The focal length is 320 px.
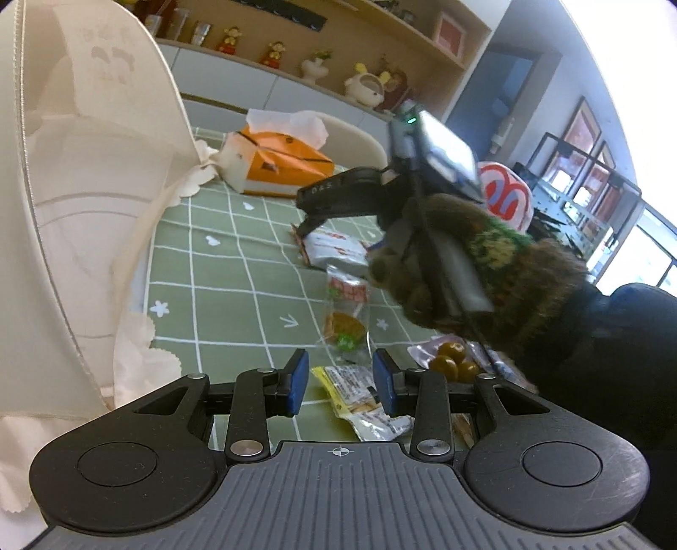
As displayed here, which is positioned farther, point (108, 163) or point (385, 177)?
point (108, 163)

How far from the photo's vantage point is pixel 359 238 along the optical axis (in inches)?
17.60

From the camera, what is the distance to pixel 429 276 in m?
0.214

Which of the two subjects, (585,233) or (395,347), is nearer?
(395,347)

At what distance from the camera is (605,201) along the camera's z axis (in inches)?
81.04

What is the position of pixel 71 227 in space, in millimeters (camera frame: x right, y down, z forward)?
(-232, -45, 198)

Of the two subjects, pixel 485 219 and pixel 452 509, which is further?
pixel 485 219

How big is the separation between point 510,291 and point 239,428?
0.596ft

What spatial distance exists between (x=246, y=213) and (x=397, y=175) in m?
0.201

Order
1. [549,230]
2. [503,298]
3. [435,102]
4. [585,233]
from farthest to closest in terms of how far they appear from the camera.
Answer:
[549,230]
[585,233]
[435,102]
[503,298]

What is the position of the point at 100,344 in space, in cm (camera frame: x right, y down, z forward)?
(-13.5, 3.6, 13.8)

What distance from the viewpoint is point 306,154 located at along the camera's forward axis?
1.462 feet

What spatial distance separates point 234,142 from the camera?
0.391m

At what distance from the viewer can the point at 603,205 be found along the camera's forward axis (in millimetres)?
2082

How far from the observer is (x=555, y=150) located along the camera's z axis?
213.9 cm

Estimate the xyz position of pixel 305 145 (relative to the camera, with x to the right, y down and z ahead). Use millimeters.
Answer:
(-51, -200, 442)

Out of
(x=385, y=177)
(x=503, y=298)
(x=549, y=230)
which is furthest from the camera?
(x=549, y=230)

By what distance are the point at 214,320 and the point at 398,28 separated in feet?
5.022

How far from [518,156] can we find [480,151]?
1.139 ft

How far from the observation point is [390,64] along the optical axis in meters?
1.367

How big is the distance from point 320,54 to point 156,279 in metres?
1.467

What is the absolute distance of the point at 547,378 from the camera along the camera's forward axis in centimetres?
17.5

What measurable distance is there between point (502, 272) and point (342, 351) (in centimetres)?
13.3
